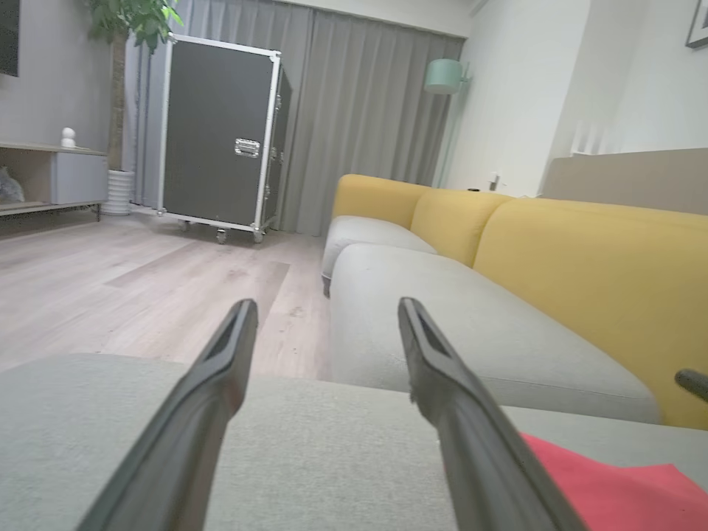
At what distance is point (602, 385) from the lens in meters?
0.650

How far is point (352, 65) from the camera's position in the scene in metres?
3.388

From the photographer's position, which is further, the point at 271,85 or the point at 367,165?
the point at 367,165

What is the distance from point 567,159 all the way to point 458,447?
195.9 cm

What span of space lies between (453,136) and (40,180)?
306.4 cm

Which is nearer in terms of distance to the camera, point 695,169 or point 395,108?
point 695,169

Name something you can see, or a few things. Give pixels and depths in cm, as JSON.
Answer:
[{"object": "black wheeled case", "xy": [217, 133], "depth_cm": 235.4}, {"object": "yellow backrest", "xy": [627, 280], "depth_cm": 85.6}, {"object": "garment", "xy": [621, 494], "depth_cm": 24.4}]

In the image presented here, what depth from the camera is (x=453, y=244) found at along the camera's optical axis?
1895mm

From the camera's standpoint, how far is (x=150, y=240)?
2261mm

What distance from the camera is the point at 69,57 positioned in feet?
7.692

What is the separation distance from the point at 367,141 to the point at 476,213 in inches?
81.89

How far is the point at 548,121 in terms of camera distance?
73.10 inches

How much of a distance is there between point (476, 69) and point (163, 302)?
115.44 inches

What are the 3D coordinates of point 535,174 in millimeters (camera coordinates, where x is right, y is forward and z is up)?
(909, 1894, 457)

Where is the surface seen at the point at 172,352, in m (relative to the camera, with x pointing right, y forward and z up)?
(-0.556, 1.050, -0.268)

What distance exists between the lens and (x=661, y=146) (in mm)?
1524

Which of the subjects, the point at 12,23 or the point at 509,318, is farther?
the point at 12,23

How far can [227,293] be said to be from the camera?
64.03 inches
